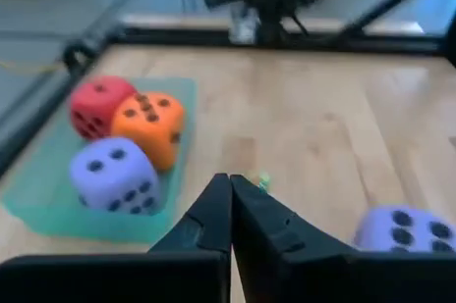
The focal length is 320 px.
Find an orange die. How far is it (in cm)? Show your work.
Position in the image: (149, 116)
Opposite edges: (122, 101), (178, 143)
Apparent size = √((178 - 122)² + (143 - 101)²) = 70 px
True size ≈ 9.6 cm
Distance = focal length · true size / apparent size = 320 · 9.6 / 70 = 43.9 cm
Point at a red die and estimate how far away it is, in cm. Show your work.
Position in the image: (99, 95)
Opposite edges: (78, 131), (114, 76)
Apparent size = √((114 - 78)² + (131 - 76)²) = 66 px
True size ≈ 9.8 cm
Distance = focal length · true size / apparent size = 320 · 9.8 / 66 = 47.5 cm
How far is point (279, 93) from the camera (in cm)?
60.1
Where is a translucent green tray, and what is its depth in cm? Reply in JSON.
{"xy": [44, 186], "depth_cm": 41.4}
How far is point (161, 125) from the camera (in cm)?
40.9
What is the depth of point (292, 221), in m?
0.071
